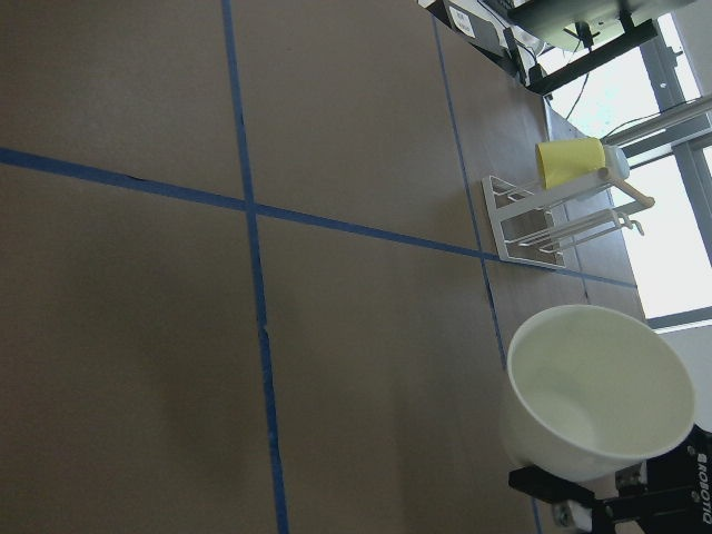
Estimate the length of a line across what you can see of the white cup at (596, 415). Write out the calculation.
Physical span ≈ 12.8 cm
Opposite edges: (589, 478), (609, 309)
Span in pixels = √((609 − 589)² + (478 − 309)²) = 170 px
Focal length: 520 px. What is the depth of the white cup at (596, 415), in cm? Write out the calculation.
Distance from the camera = focal length × physical span ÷ span in pixels = 520 × 12.8 ÷ 170 = 39.2 cm
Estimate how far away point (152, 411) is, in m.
0.33
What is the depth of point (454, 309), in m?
0.63
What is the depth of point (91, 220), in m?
0.33
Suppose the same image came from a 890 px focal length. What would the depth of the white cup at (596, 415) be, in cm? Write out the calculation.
Distance from the camera = focal length × physical span ÷ span in pixels = 890 × 12.8 ÷ 170 = 67.0 cm
